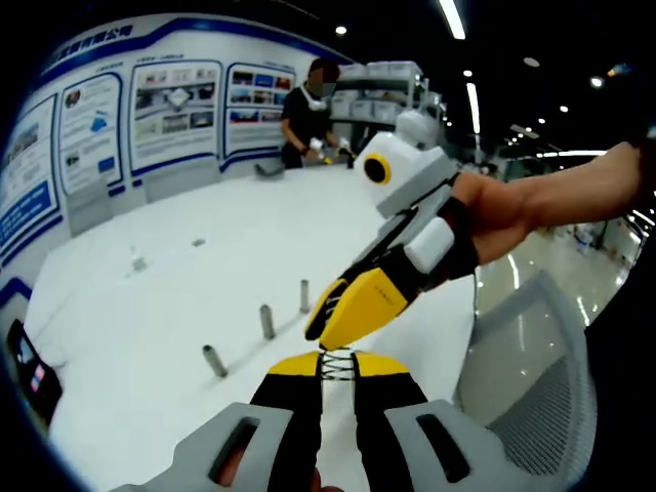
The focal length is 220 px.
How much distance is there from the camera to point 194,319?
27.7cm

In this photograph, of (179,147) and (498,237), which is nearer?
(498,237)

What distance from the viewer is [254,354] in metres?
0.25

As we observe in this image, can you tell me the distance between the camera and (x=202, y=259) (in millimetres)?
414

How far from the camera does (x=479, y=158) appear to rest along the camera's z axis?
451.1 centimetres

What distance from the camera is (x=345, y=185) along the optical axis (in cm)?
106.1

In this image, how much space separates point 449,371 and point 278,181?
104.0cm

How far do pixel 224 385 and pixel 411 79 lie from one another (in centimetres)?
254.4

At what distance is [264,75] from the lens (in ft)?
5.82

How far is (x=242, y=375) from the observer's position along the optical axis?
0.711 feet

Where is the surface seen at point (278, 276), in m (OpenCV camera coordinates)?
(-0.099, 0.047, 0.395)

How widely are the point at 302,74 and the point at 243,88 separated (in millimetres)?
914

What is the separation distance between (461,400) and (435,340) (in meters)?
0.11

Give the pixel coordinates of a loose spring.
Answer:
[337,365]

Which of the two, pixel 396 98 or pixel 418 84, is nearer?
pixel 418 84

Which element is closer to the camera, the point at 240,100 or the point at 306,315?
the point at 306,315

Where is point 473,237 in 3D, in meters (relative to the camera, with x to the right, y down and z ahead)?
(0.121, -0.012, 0.158)

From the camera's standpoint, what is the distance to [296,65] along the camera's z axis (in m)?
1.97
